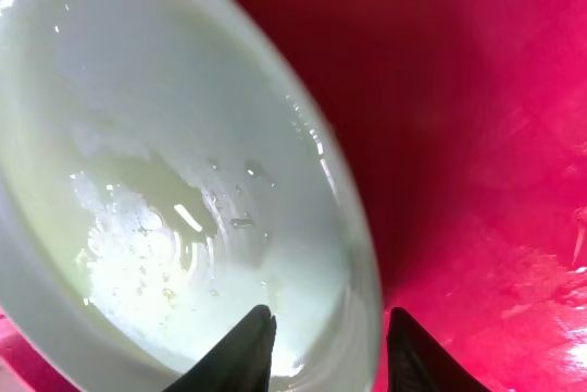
Operator: Along the approach direction, how far must the gripper still advance to reach the white plate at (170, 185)?
(A) 0.033 m
(B) 0.015 m
Robot: (A) 0.033 m
Operator: For the white plate, what's the left/right correction for the gripper?
(A) left by 0.051 m
(B) right by 0.051 m
Robot: (A) left by 0.051 m
